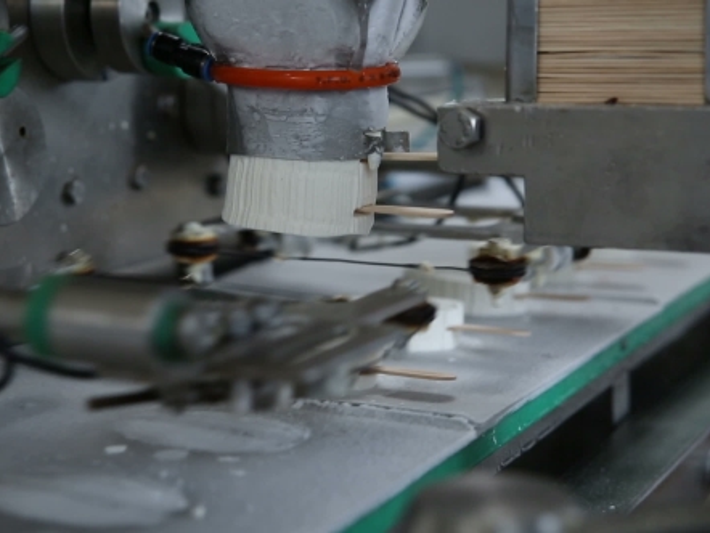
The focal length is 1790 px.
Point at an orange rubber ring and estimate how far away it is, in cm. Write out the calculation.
Pixel: (307, 77)
Edge pixels: (212, 77), (399, 77)
Size in pixels = 399 - 212 = 187 px
Actual size ≈ 8.7 cm
Distance from the camera = focal length * actual size / size in pixels = 1790 * 8.7 / 187 = 83.3 cm
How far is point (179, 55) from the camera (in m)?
0.975
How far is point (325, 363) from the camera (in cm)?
63.8
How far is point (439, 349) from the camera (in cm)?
95.1
